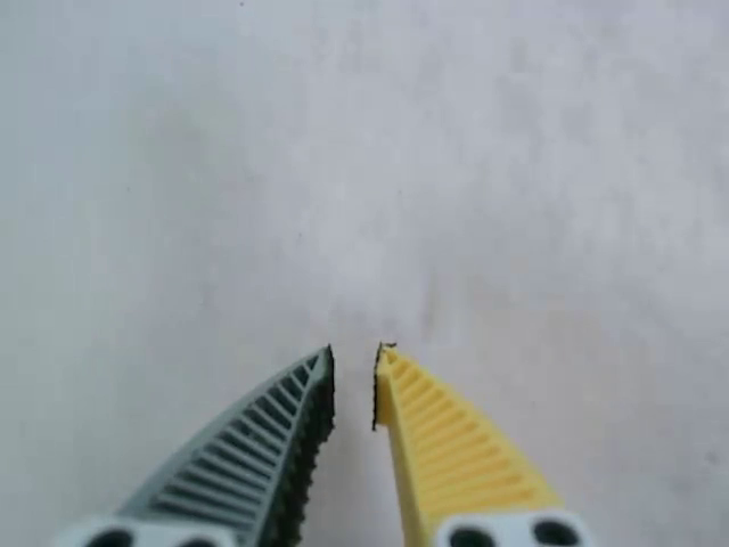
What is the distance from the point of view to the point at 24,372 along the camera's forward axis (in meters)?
0.23

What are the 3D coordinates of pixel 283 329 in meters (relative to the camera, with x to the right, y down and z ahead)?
(-0.031, 0.022, 0.194)

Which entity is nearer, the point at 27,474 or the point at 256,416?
the point at 256,416

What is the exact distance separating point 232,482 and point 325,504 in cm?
10.0

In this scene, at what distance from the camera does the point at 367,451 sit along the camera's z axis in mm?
175

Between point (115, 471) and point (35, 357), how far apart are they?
67 millimetres

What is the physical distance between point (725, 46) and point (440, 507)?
0.587 ft

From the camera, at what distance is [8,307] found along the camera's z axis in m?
0.24

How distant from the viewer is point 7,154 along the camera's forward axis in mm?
262

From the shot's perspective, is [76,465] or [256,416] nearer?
[256,416]

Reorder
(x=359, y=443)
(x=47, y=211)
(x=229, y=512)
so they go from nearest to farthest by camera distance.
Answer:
(x=229, y=512) < (x=359, y=443) < (x=47, y=211)

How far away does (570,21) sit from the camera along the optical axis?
191 mm

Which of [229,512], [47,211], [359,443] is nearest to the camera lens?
[229,512]

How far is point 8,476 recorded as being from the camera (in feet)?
0.71

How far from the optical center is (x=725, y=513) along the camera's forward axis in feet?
0.46

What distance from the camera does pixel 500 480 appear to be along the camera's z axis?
0.09m

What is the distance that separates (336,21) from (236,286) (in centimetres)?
12.2

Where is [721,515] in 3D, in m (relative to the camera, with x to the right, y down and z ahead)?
(0.098, 0.067, 0.140)

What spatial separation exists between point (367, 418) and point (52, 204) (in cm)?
18.3

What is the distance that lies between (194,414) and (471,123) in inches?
5.94

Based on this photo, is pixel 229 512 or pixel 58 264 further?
pixel 58 264

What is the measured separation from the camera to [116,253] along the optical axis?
0.745 ft

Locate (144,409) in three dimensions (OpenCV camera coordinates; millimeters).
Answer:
(-88, 54, 205)
